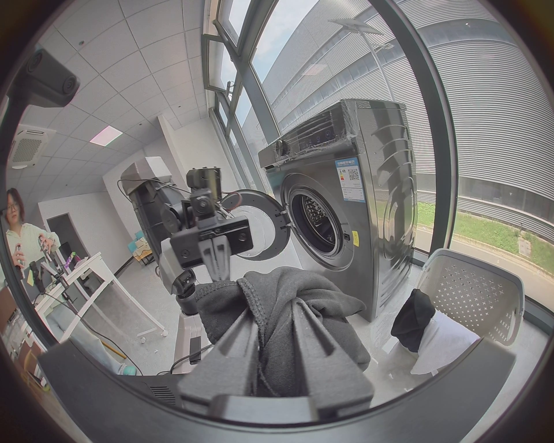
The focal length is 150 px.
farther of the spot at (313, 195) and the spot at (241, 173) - The spot at (241, 173).
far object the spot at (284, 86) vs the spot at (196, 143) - The spot at (196, 143).
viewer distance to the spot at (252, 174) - 10 ft.
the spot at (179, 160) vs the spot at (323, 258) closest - The spot at (323, 258).
